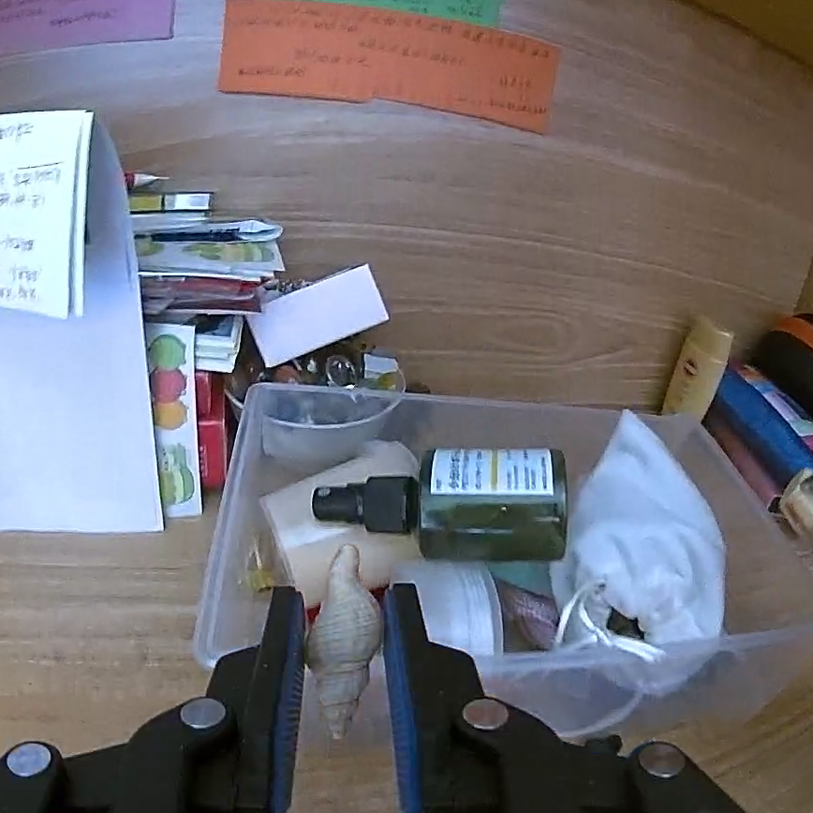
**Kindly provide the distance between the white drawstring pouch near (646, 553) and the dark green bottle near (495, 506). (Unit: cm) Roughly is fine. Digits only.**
6

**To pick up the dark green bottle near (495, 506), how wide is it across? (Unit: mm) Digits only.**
39

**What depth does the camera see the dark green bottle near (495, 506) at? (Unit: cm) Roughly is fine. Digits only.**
19

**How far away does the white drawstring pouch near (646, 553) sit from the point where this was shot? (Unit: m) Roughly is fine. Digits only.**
0.19

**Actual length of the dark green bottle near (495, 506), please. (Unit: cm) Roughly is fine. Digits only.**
9

